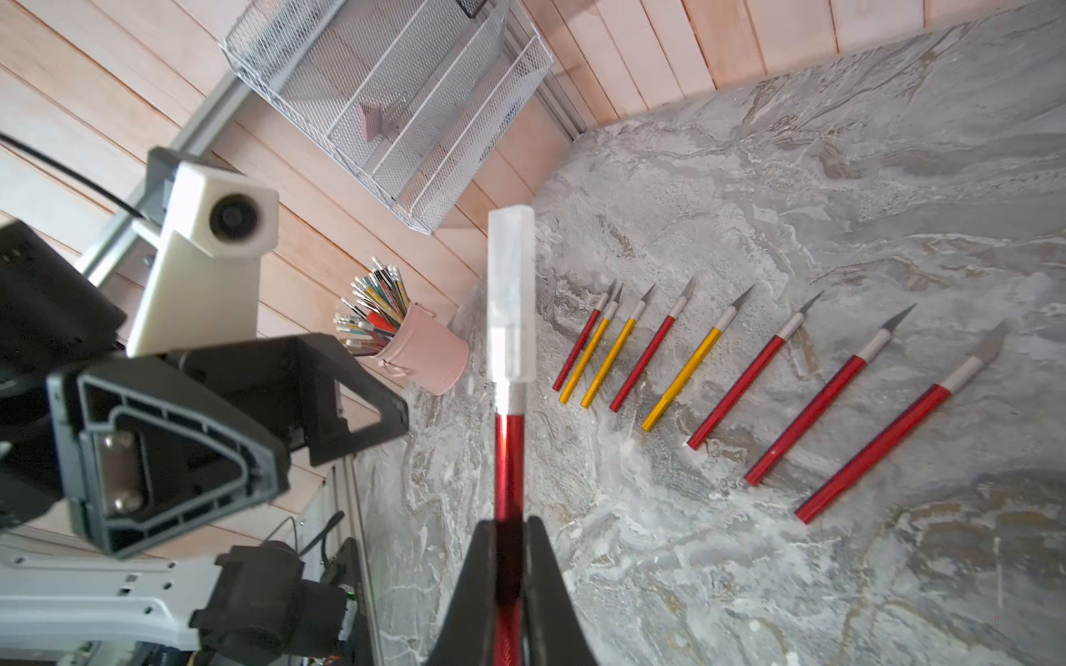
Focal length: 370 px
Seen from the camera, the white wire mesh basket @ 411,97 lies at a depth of 564 mm.
